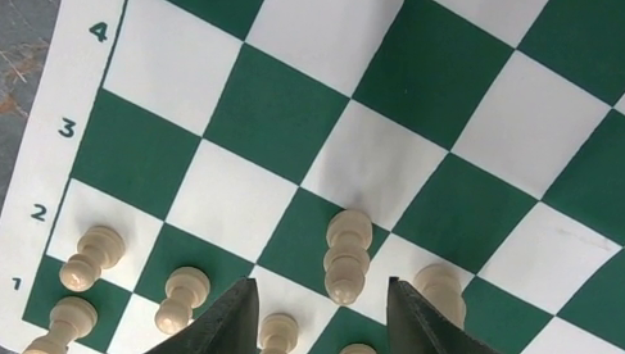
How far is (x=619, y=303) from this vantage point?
20.2 cm

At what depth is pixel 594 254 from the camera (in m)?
0.194

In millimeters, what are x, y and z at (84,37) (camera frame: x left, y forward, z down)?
(72, 181, -44)

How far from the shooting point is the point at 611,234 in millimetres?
190

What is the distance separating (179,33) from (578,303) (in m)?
0.172

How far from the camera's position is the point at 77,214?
207 mm

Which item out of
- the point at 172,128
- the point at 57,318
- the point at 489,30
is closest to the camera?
the point at 489,30

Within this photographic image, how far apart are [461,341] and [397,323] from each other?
0.029 m

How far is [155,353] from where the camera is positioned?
0.094m

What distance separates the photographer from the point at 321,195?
195 millimetres

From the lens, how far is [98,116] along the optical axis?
0.191 meters

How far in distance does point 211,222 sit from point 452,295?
3.58 inches

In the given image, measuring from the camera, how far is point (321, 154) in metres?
0.189

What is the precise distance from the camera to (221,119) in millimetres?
187

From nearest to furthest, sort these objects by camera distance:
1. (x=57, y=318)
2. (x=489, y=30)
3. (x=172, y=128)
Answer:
(x=489, y=30) → (x=172, y=128) → (x=57, y=318)

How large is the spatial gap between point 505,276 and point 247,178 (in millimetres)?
101

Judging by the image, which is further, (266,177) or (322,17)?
(266,177)

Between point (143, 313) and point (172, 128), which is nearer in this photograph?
point (172, 128)

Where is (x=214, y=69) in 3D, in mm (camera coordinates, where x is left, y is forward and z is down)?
(31, 181, -34)

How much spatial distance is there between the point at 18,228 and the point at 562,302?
209 millimetres

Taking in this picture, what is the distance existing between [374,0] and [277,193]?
71mm

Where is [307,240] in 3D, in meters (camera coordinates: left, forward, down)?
(0.002, 0.203, 0.024)

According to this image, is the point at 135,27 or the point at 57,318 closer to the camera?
the point at 135,27
